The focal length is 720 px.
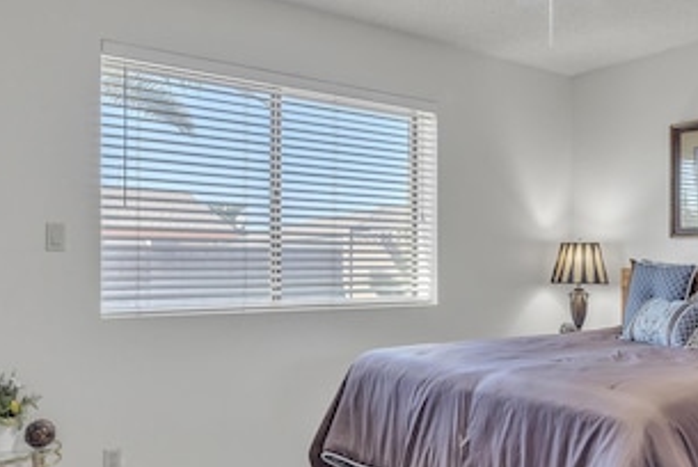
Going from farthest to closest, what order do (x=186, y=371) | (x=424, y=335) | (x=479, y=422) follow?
(x=424, y=335) > (x=186, y=371) > (x=479, y=422)

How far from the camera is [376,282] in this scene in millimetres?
4238

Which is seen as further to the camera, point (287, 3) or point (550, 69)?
point (550, 69)

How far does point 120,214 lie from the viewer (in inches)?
137

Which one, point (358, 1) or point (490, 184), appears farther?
point (490, 184)

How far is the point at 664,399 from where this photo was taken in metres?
2.07

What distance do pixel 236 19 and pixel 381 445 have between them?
7.26ft

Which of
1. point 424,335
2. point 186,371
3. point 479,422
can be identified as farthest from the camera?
point 424,335

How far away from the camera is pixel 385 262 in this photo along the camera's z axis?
427 cm

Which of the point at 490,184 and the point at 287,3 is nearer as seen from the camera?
the point at 287,3

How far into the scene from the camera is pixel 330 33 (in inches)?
159

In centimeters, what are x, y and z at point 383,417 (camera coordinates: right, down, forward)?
(15, 75, 291)

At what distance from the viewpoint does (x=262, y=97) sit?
386cm

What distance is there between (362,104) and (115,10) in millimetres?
1358

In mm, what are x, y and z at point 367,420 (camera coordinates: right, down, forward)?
(87, 784, 3007)

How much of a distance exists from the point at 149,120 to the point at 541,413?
231 centimetres

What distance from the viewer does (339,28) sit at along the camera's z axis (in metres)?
4.07

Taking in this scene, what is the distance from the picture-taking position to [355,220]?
4164 mm

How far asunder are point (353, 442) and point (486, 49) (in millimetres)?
2684

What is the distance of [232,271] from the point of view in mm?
3752

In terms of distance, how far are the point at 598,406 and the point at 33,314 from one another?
2351mm

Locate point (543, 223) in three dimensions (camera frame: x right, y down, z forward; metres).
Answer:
(1.37, -0.07, 4.91)

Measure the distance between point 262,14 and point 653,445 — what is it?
2.87 m
